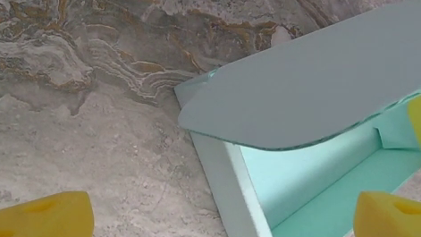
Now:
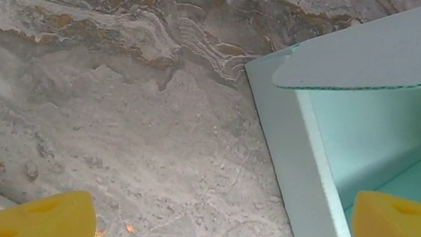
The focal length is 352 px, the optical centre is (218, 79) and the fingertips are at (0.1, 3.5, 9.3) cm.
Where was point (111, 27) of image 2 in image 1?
[13, 55]
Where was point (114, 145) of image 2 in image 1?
[24, 175]
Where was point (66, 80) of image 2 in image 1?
out of view
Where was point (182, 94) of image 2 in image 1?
[97, 116]
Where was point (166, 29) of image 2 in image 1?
[76, 53]
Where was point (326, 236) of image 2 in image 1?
out of view
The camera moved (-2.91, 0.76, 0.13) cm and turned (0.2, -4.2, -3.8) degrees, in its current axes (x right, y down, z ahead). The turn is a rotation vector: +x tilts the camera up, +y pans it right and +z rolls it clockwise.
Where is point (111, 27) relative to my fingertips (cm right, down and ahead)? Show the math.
Match in image 1: (13, 55)
Lens distortion: small
Without the rotation = (13, 55) rotated by (-0.2, 4.2, 3.8) degrees = (48, 45)
Shift in x = 48 - 111 = -63 px
Pixels from centre = 48 - 218 = -170 px
Depth = (focal length · move right - pixels from centre · move ahead) / shift = (352 · (-2.91) - (-170) · 0.13) / (-63) = (-1024.32 - (-22.1)) / (-63) = -1002.22 / (-63) = 15.9 cm
Right of the camera = (x - centre x) · depth / focal length = (111 - 218) · 15.9 / 352 = -4.8 cm
Down from the camera = (y - centre y) · depth / focal length = (27 - 79) · 15.9 / 352 = -2.3 cm
From the fingertips = (right, down, depth) - fingertips = (-4.8, -2.3, 15.9) - (0.1, 3.5, 9.3) = (-4.9, -5.8, 6.6) cm
Between the fingers? no
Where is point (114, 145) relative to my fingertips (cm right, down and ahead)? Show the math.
Match in image 1: (24, 175)
Lens distortion: small
Without the rotation = (24, 175) rotated by (-0.2, 4.2, 3.8) degrees = (51, 161)
Shift in x = 51 - 114 = -63 px
Pixels from centre = 51 - 218 = -167 px
Depth = (focal length · move right - pixels from centre · move ahead) / shift = (352 · (-2.91) - (-167) · 0.13) / (-63) = (-1024.32 - (-21.71)) / (-63) = -1002.61 / (-63) = 15.9 cm
Right of the camera = (x - centre x) · depth / focal length = (114 - 218) · 15.9 / 352 = -4.7 cm
Down from the camera = (y - centre y) · depth / focal length = (145 - 79) · 15.9 / 352 = 3.0 cm
From the fingertips = (right, down, depth) - fingertips = (-4.7, 3.0, 15.9) - (0.1, 3.5, 9.3) = (-4.8, -0.5, 6.6) cm
Between the fingers? no
